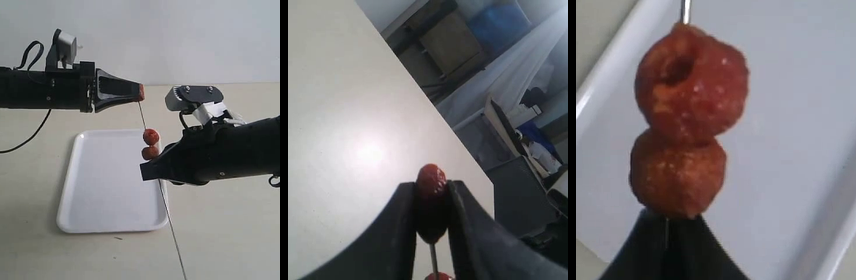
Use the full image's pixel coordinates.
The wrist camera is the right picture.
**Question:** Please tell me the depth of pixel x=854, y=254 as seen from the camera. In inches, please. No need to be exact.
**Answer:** 9 in

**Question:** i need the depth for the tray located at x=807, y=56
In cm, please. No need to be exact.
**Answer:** 27 cm

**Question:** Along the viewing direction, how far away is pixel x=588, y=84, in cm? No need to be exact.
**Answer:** 30 cm

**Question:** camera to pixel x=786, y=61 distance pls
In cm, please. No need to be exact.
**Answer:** 27 cm

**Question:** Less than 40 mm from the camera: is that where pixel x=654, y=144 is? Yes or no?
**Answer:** no

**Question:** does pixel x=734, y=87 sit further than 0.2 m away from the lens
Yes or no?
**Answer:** no

